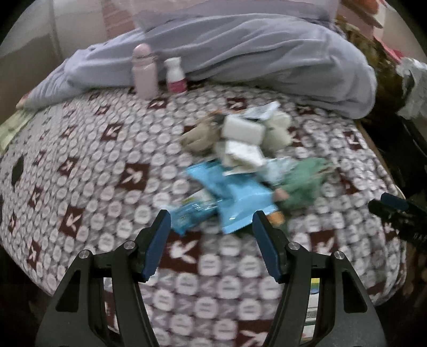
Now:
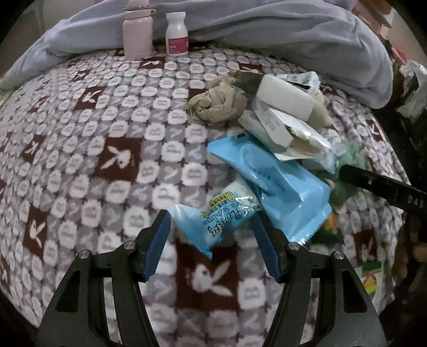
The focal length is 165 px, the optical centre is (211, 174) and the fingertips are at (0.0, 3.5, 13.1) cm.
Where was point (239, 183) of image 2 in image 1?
[203, 191]
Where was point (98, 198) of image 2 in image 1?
[119, 200]
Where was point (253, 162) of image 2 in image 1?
[215, 178]
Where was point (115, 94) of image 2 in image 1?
[131, 131]
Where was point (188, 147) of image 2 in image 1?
[179, 169]
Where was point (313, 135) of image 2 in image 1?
[249, 157]
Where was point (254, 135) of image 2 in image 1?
[220, 159]
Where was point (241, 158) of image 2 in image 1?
[207, 176]
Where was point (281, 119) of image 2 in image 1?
[231, 148]
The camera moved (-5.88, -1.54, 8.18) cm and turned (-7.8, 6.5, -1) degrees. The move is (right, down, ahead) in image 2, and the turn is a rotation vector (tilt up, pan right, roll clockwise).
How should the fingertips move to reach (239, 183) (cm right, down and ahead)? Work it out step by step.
In image 1: (203, 191)
Lens distortion: small
Without the rotation = (203, 191) rotated by (7.8, -6.5, 1) degrees = (184, 168)
Parallax in x = 184 - 239 = -55 px
Pixels from centre = 184 - 211 = -27 px
Depth = (focal length * move right - pixels from centre * move ahead) / parallax = (165 * (-5.88) - (-27) * 8.18) / (-55) = (-970.2 - (-220.86)) / (-55) = -749.34 / (-55) = 13.6 cm
Right of the camera = (x - centre x) * depth / focal length = (239 - 211) * 13.6 / 165 = 2.3 cm
Down from the camera = (y - centre y) * depth / focal length = (183 - 174) * 13.6 / 165 = 0.7 cm
Offset = (right, down, depth) - fingertips = (2.3, 0.7, 13.6) - (0.0, 3.5, 13.1) = (2.3, -2.8, 0.5) cm
Between the fingers? no
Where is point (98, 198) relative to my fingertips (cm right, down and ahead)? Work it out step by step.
In image 1: (119, 200)
Lens distortion: large, but it has little effect on this depth
Without the rotation = (119, 200) rotated by (7.8, -6.5, 1) degrees = (94, 177)
Parallax in y = 177 - 198 = -21 px
Pixels from centre = 177 - 174 = 3 px
Depth = (focal length * move down - pixels from centre * move ahead) / parallax = (165 * (-1.54) - 3 * 8.18) / (-21) = (-254.1 - 24.54) / (-21) = -278.64 / (-21) = 13.3 cm
Right of the camera ~ -11.1 cm
Down from the camera ~ 2.4 cm
Offset = (right, down, depth) - fingertips = (-11.1, 2.4, 13.3) - (0.0, 3.5, 13.1) = (-11.1, -1.1, 0.2) cm
Between the fingers? no
